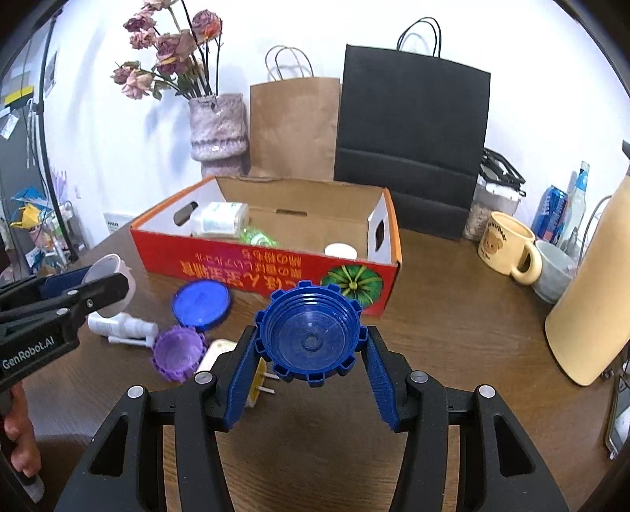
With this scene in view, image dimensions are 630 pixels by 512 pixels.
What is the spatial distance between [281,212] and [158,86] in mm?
413

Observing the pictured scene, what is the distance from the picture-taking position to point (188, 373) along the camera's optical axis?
16.2 cm

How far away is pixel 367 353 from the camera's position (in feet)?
0.344

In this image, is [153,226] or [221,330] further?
[153,226]

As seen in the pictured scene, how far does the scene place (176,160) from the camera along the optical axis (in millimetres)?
604

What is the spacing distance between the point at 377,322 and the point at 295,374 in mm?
160

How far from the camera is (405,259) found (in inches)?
13.15

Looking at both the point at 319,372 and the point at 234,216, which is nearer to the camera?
the point at 319,372

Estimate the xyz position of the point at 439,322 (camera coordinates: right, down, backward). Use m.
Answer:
(0.142, 0.062, -0.237)

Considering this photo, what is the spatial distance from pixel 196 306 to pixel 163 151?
0.652 meters

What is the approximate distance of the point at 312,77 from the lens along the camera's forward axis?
354 mm

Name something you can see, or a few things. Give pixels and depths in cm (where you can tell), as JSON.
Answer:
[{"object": "cream thermos", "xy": [595, 307]}, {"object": "white spray nozzle", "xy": [122, 327], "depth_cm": 18.2}, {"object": "purple ridged cap", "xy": [176, 351], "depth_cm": 18.2}, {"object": "white plug adapter", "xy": [219, 351]}, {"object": "bear mug", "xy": [505, 247], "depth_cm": 29.2}, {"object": "blue ridged cap", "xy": [309, 334], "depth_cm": 12.0}]

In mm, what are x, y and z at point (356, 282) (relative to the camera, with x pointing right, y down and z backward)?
(41, 14, -218)

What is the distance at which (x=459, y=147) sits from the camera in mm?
305

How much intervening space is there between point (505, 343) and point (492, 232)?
0.639 feet

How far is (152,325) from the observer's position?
193 mm

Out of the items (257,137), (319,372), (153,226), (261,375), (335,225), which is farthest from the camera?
(257,137)

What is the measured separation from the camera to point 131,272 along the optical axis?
0.940 feet
